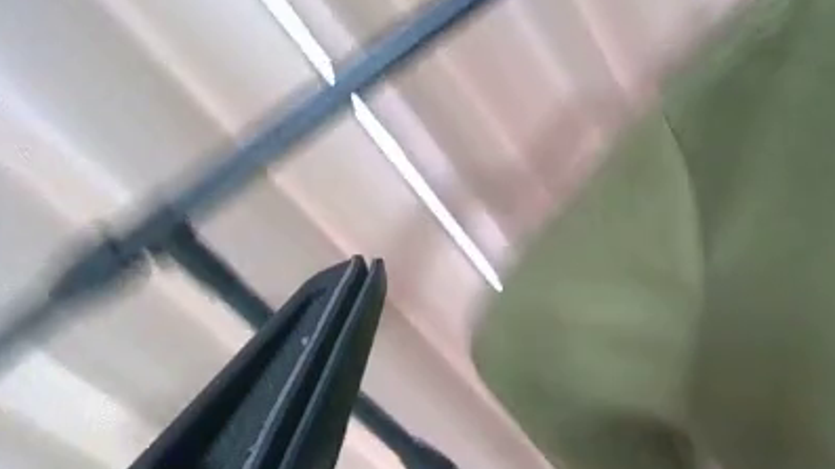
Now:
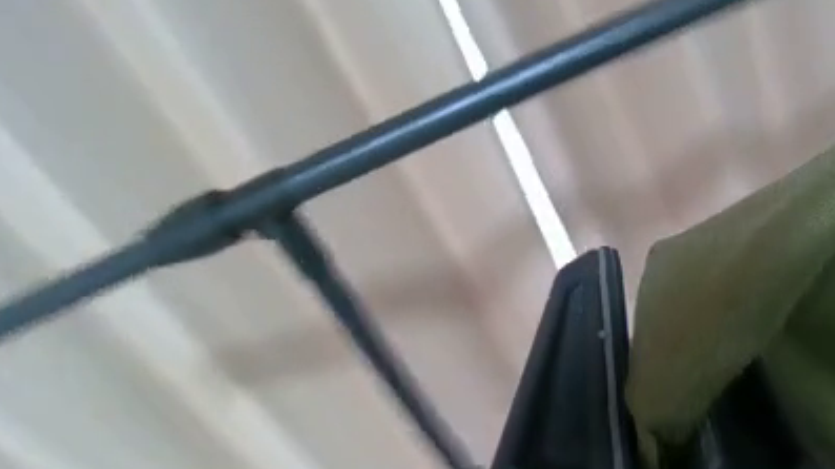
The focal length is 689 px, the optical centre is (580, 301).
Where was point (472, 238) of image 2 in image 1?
[367, 238]
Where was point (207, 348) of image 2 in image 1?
[134, 410]
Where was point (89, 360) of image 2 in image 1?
[13, 455]
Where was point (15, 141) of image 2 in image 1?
out of view
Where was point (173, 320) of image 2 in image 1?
[92, 391]
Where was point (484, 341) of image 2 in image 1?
[406, 341]
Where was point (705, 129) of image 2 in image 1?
[557, 94]
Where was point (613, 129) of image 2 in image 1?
[473, 112]
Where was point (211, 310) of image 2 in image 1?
[129, 372]
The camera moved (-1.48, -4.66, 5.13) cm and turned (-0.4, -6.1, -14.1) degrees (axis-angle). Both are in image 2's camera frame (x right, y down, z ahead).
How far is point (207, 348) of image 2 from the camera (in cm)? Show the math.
Same point in image 1: (134, 410)
Lens distortion: small
With the camera's turn undone = (134, 410) rotated by (0.4, 6.1, 14.1) degrees = (220, 302)
Shift in y = 302 - 348 = -46 px
Pixels from centre = 302 - 301 = 1 px
Depth = (focal length · move down - pixels from centre · move ahead) / shift = (689 · (-4.66) - 1 · 5.13) / (-46) = (-3210.74 - 5.13) / (-46) = -3215.87 / (-46) = 69.9 cm
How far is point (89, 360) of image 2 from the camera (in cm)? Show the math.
Same point in image 1: (13, 455)
Lens distortion: small
With the camera's turn undone = (13, 455) rotated by (0.4, 6.1, 14.1) degrees = (109, 315)
Shift in y = 315 - 360 = -45 px
Pixels from centre = 315 - 301 = 14 px
Depth = (focal length · move down - pixels from centre · move ahead) / shift = (689 · (-4.66) - 14 · 5.13) / (-45) = (-3210.74 - 71.82) / (-45) = -3282.56 / (-45) = 72.9 cm
